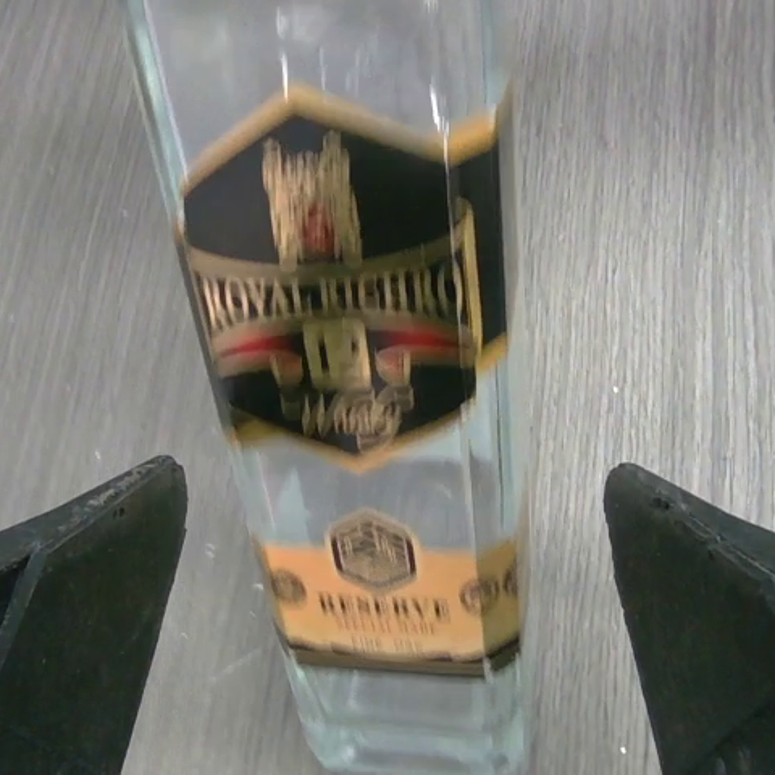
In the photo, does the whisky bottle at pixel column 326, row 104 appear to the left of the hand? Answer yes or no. Yes.
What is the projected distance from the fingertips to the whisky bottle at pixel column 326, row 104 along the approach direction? 2.5 cm.
